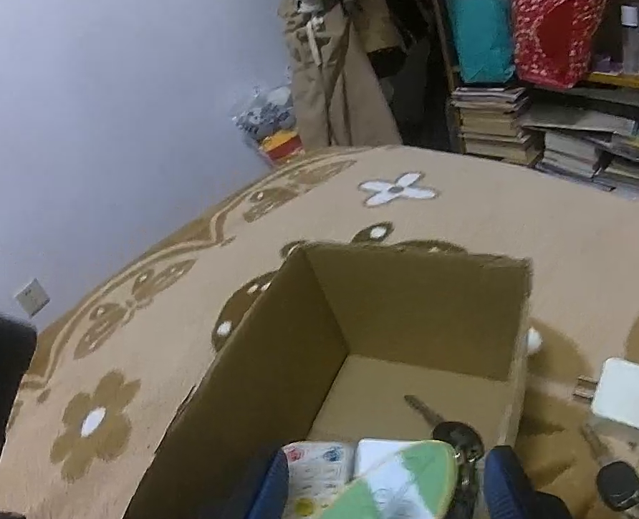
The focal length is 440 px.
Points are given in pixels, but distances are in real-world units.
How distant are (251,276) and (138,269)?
243mm

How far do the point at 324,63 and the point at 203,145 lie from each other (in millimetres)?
459

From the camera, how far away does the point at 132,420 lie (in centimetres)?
34.8

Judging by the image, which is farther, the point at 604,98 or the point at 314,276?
the point at 604,98

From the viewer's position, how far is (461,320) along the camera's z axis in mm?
251

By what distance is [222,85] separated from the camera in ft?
4.398

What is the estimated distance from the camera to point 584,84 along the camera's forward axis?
885 mm

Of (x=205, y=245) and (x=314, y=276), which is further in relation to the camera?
(x=205, y=245)

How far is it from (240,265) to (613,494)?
1.361ft

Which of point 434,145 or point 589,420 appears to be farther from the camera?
point 434,145

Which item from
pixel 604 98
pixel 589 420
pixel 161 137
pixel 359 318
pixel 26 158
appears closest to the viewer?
pixel 589 420

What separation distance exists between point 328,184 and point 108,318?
0.341 m

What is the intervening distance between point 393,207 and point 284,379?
28.3 centimetres

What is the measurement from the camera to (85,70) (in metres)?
1.092

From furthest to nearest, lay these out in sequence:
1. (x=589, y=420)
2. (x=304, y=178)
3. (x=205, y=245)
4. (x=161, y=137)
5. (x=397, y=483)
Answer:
(x=161, y=137) → (x=304, y=178) → (x=205, y=245) → (x=589, y=420) → (x=397, y=483)

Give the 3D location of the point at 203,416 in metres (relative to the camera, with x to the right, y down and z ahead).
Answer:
(-0.060, 0.076, 0.206)

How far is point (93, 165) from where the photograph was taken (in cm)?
118.5

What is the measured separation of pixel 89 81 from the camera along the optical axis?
1.109m

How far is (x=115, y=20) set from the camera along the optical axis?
1.091 m

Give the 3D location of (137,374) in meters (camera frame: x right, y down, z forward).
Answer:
(-0.182, 0.104, 0.397)

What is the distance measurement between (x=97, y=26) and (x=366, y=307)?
1292 millimetres

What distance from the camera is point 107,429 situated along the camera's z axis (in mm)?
348

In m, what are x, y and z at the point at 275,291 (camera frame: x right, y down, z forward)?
(-0.025, 0.018, 0.254)
